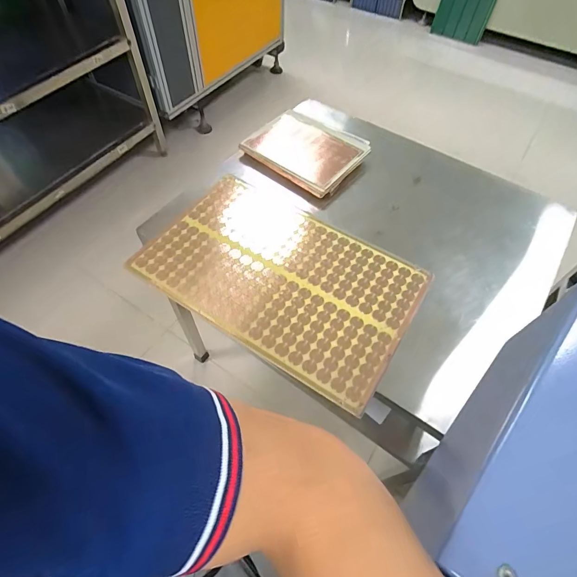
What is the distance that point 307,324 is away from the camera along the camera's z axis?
0.60 meters

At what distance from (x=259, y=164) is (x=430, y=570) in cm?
75.8

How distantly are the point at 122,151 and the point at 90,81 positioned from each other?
16.21 inches

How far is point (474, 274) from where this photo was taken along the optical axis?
28.68 inches

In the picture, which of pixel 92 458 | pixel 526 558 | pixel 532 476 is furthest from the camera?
pixel 532 476

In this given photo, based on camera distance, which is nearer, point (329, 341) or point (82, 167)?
point (329, 341)

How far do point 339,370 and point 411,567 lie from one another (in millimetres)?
401

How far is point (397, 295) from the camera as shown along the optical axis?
2.103 feet

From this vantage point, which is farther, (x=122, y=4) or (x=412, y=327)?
(x=122, y=4)

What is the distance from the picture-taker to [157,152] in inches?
71.31

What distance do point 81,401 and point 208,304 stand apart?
1.596ft

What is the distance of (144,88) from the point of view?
63.62 inches

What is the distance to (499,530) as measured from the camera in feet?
0.70

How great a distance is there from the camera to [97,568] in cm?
12.9

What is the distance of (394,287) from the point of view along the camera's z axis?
649 mm

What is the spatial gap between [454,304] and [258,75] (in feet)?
7.30

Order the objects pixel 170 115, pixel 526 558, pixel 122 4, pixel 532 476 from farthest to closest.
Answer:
pixel 170 115 → pixel 122 4 → pixel 532 476 → pixel 526 558

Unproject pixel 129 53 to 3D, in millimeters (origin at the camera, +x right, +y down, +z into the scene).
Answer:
(-614, -908, 1399)

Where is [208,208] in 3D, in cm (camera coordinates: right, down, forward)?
(-16.3, -16.1, 73.5)

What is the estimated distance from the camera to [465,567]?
0.20m

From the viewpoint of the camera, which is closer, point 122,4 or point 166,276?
point 166,276

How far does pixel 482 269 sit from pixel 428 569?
2.239 ft

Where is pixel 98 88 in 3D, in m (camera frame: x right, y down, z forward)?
(-0.888, -0.933, 1.696)
